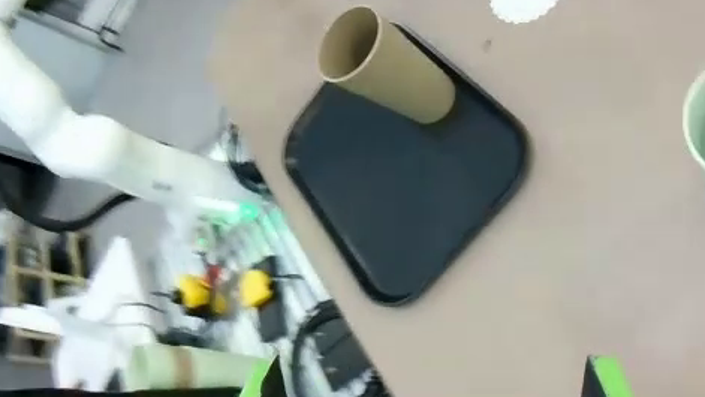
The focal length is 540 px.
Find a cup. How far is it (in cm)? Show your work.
Position in the image: (424, 96)
Endpoints: (374, 101), (404, 36)
Size in the image = sqrt((404 - 374)^2 + (101 - 36)^2) = 72 px
Physical size ≈ 7.5 cm
Depth = focal length * physical size / size in the image = 540 * 7.5 / 72 = 56.2 cm
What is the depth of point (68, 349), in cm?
132.7
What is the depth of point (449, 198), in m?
0.604
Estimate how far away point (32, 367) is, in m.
2.679
